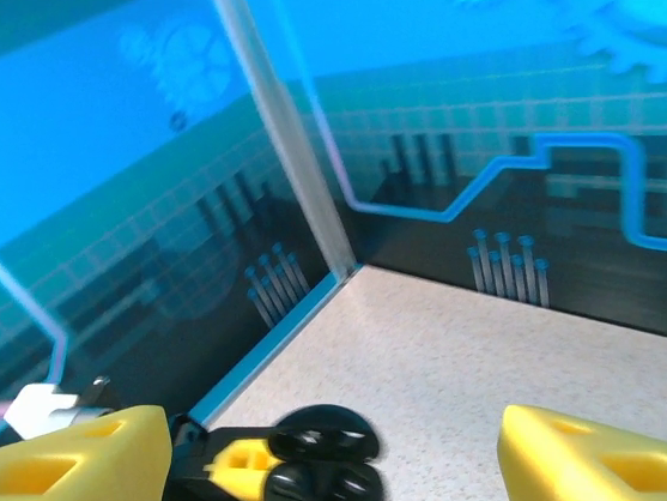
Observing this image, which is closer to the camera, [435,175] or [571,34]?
[571,34]

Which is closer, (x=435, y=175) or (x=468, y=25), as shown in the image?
(x=468, y=25)

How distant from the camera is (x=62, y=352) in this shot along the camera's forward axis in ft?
2.19

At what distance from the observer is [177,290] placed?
30.88 inches

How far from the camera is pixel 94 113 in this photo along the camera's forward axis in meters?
0.65

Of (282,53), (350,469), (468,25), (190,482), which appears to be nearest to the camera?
(350,469)

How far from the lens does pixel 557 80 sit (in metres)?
0.53

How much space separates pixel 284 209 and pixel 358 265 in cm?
21.9

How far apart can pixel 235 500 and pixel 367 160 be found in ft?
2.21

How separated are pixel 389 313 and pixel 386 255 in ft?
0.44

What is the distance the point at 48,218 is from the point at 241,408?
1.369ft

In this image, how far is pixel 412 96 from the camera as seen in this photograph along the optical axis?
2.203ft

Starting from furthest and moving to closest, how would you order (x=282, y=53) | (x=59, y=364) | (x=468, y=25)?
(x=282, y=53) > (x=59, y=364) > (x=468, y=25)

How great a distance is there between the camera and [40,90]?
0.60 metres

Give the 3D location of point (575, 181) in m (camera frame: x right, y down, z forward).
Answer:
(0.303, -0.086, 0.589)

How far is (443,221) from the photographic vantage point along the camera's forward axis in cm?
77.9

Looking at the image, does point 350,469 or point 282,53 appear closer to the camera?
point 350,469

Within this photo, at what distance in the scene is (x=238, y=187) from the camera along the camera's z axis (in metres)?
0.84

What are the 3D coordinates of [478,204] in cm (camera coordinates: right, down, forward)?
(21.8, -6.9, 71.1)

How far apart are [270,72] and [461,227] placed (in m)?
0.42

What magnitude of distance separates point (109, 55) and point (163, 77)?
0.08m

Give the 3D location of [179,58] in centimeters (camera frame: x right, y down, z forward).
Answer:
(-24.0, -29.8, 72.4)

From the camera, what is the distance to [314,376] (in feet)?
2.58
